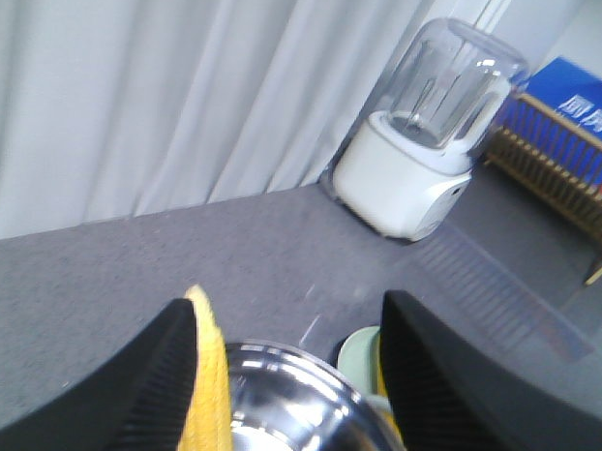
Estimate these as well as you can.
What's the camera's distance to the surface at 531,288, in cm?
100.3 centimeters

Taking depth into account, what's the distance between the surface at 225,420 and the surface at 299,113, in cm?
55.0 centimeters

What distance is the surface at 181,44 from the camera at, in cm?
53.3 centimeters

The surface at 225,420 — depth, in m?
0.334 meters

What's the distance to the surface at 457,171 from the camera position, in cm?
85.1 centimeters

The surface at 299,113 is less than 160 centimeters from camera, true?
yes

